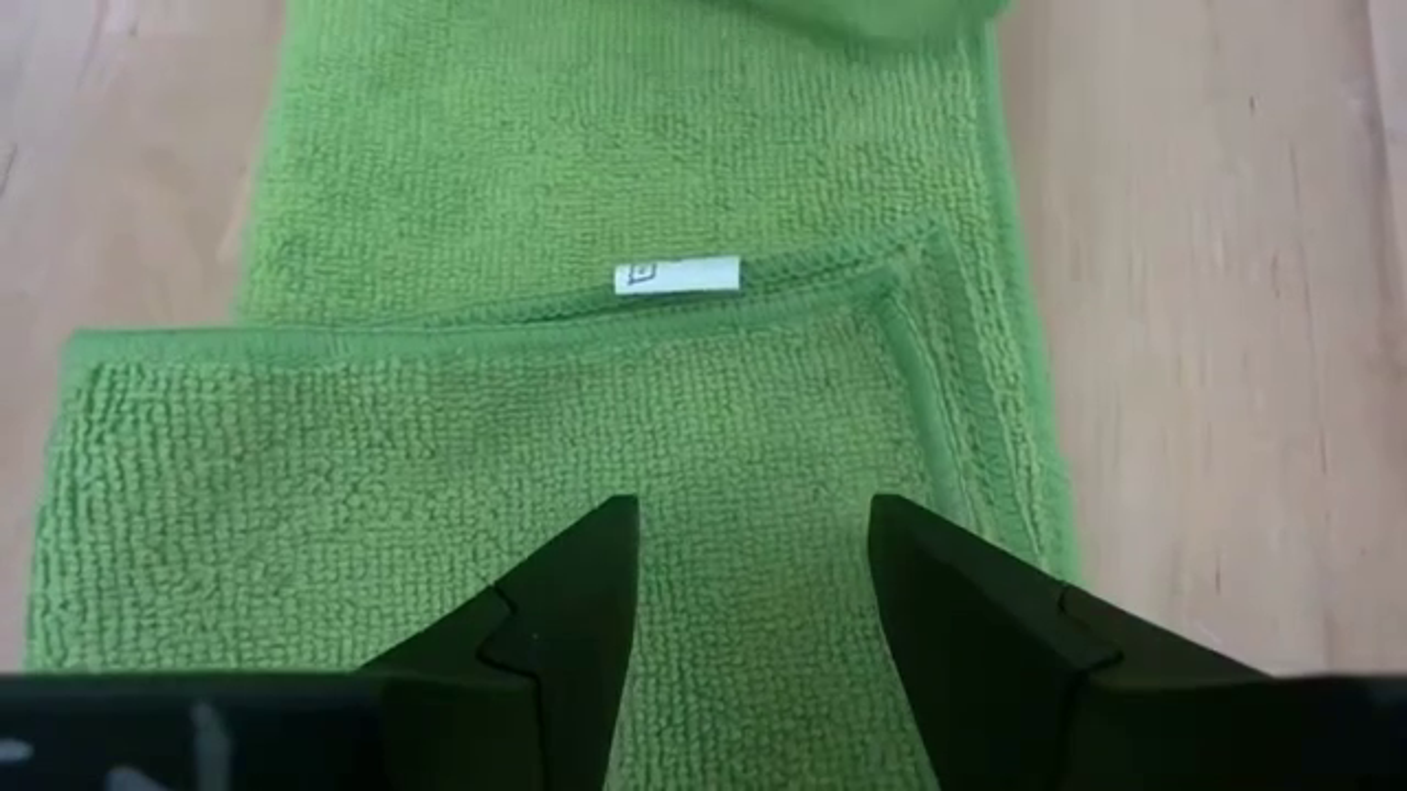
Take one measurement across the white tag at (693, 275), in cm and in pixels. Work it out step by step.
Actual size: about 2.3 cm
Opposite edges: (612, 279), (739, 273)
Size in pixels = sqrt((739 - 612)^2 + (279 - 273)^2) = 127 px
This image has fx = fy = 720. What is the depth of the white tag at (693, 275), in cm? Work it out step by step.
Depth = focal length * actual size / size in pixels = 720 * 2.3 / 127 = 13.0 cm
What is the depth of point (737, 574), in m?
0.117
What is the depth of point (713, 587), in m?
0.116
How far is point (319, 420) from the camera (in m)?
0.126
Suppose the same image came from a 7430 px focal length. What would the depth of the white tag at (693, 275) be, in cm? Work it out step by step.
Depth = focal length * actual size / size in pixels = 7430 * 2.3 / 127 = 134.6 cm
